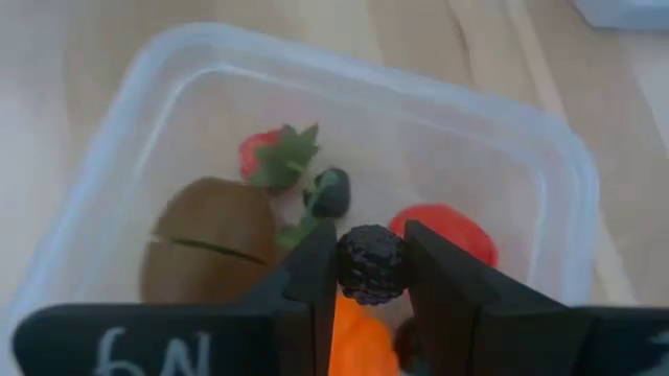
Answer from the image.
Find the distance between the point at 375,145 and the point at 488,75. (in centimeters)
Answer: My estimate is 10.8 cm.
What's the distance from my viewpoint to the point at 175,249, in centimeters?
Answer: 13.9 cm.
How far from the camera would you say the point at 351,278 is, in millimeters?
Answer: I'd estimate 98 mm.
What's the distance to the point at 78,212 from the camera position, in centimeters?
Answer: 19.9 cm.
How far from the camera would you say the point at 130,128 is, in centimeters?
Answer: Approximately 20.6 cm.
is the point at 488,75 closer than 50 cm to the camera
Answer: Yes
